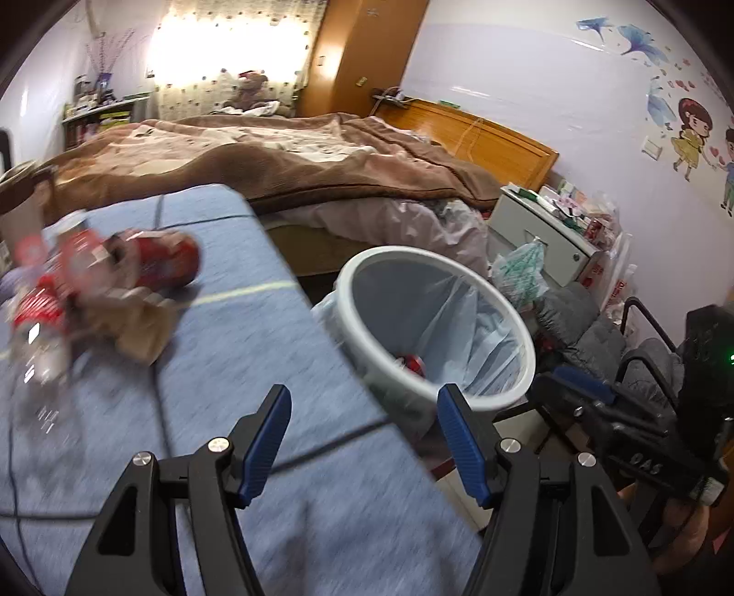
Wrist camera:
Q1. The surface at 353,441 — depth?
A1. 6.7 inches

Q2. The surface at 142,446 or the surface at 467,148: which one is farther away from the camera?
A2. The surface at 467,148

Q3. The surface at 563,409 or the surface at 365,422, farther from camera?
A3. The surface at 365,422

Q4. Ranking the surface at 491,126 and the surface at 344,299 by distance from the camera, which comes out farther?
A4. The surface at 491,126

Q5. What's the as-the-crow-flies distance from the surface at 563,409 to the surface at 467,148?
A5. 62.1 inches

